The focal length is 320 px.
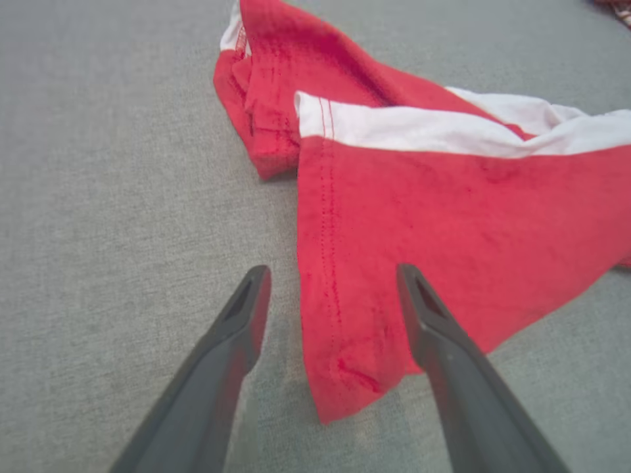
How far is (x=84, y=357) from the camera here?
14.5cm

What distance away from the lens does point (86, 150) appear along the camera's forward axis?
19.1 cm

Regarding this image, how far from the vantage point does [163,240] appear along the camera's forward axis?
0.168 meters

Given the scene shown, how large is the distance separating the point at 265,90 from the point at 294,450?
186 millimetres

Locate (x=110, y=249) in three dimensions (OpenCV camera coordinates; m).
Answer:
(-0.101, 0.007, 0.165)

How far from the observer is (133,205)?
0.576 ft

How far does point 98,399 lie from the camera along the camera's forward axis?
0.457 feet

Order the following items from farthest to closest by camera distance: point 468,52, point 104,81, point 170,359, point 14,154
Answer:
point 468,52, point 104,81, point 14,154, point 170,359

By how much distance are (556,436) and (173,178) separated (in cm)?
24.3

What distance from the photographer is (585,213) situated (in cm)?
15.1

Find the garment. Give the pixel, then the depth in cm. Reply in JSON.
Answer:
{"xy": [480, 217], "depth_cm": 16.0}

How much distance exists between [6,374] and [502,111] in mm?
295

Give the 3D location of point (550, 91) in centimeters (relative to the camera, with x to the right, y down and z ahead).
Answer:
(18.1, -11.3, 23.5)

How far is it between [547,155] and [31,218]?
27.3 cm

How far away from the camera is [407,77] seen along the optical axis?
18.7 cm

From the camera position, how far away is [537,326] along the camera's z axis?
0.538 ft

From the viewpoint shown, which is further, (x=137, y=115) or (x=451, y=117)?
(x=137, y=115)

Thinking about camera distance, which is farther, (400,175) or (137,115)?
(137,115)
